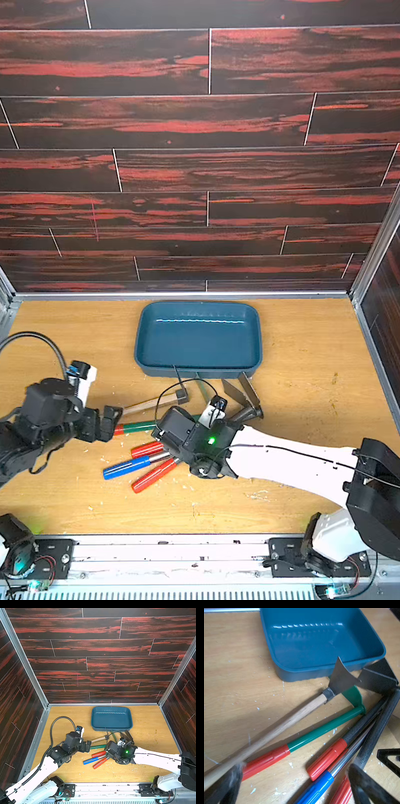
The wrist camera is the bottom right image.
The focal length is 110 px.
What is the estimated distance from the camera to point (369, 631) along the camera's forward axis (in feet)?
1.273

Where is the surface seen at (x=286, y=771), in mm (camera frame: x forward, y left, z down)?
(245, 35, 140)

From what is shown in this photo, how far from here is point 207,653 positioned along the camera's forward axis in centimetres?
29.3

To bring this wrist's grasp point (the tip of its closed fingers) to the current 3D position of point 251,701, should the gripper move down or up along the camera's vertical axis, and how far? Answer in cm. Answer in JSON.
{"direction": "up", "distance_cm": 6.2}

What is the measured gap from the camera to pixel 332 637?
42.8 cm

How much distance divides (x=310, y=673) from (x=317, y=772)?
217 millimetres

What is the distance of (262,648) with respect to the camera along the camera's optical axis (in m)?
0.342

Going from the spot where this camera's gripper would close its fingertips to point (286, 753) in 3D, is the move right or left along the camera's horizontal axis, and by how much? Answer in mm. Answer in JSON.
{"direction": "left", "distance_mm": 25}

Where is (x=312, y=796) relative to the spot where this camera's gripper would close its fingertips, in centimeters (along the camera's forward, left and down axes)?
(12.7, -2.8, 11.8)

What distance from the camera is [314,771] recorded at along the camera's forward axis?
9.37 inches

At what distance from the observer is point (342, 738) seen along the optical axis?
281mm

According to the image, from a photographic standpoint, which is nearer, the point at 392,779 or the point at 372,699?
the point at 392,779

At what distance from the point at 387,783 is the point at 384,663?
29.4 cm

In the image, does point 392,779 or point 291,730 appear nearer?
point 291,730

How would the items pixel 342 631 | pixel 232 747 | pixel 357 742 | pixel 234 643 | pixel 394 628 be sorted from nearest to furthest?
pixel 232 747
pixel 357 742
pixel 234 643
pixel 342 631
pixel 394 628

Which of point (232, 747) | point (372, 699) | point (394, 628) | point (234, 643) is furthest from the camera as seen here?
point (394, 628)

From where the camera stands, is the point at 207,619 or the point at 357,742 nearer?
the point at 357,742

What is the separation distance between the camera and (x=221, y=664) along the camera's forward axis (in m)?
0.293

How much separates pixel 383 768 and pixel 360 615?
45.3 centimetres

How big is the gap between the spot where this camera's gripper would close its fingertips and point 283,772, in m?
0.176

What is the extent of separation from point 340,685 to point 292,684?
131 millimetres

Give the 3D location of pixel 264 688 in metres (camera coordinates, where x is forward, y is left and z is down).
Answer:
(0.298, 0.105, -0.045)

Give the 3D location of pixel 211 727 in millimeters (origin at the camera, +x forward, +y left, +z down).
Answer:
(235, 210, 47)

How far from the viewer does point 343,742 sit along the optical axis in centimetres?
27.4

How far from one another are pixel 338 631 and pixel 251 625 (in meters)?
0.330

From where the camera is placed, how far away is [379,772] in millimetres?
299

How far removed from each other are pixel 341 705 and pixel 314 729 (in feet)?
0.381
